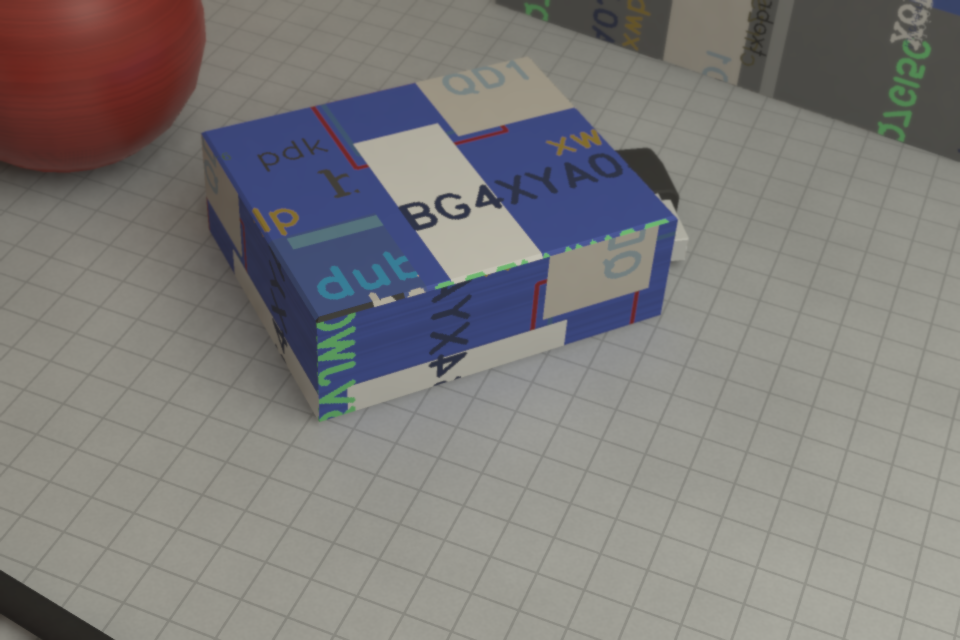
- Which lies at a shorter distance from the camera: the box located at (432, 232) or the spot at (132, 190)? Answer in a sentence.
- In this photo, of the box located at (432, 232) and the spot at (132, 190), the one closer to the camera is the box located at (432, 232).
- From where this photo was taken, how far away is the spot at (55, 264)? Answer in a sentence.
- Along the camera's viewing axis, the spot at (55, 264) is 347 mm out.
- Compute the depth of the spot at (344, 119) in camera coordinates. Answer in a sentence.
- Relative to the camera, the spot at (344, 119) sits at a depth of 345 mm.
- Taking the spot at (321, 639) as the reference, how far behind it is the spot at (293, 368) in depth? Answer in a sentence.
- Subtracting the depth of the spot at (321, 639) from that of the spot at (293, 368) gives 46 mm.
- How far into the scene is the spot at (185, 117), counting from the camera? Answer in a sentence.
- From where the picture was taken, the spot at (185, 117) is about 392 mm away.
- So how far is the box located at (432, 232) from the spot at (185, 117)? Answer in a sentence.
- The segment joining the box located at (432, 232) and the spot at (185, 117) has a length of 106 mm.
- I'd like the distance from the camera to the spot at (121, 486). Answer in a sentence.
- The depth of the spot at (121, 486) is 300 mm.
